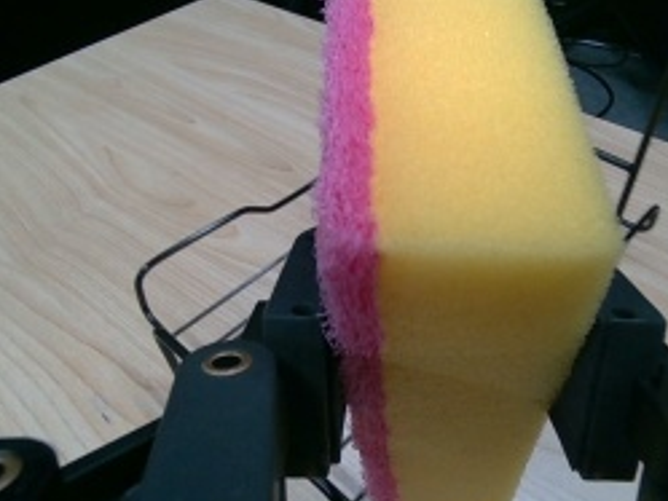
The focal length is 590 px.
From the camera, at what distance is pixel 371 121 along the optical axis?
0.05 meters

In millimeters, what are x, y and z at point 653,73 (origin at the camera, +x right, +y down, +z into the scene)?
(955, -531, 1654)

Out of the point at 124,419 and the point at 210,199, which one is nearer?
the point at 124,419

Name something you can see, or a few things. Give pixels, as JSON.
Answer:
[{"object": "black wire basket", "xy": [226, 253]}]

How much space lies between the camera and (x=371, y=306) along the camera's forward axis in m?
0.05

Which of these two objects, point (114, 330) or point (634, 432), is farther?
point (114, 330)

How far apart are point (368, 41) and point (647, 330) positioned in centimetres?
4.9

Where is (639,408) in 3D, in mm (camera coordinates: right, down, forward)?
(40, 21, 72)

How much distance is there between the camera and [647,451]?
7.0cm

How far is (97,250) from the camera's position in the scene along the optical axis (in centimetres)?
34.8

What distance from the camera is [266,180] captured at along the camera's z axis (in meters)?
0.38

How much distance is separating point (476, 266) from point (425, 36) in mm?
27

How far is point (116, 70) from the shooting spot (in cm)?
50.4

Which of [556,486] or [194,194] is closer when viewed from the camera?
[556,486]

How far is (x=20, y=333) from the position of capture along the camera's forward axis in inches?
12.20

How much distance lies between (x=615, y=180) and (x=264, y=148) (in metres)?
0.23

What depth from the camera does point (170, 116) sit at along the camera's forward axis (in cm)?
44.7
